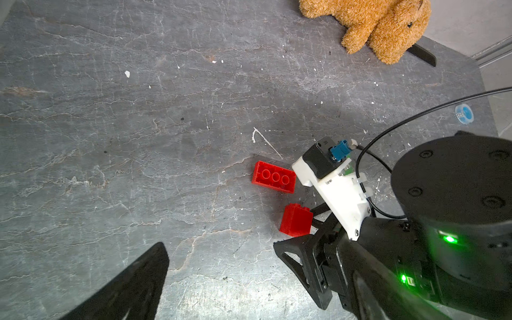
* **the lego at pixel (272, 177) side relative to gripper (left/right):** Right
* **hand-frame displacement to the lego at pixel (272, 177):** Right: 2.7 cm; down: 6.7 cm; forward: 16.7 cm
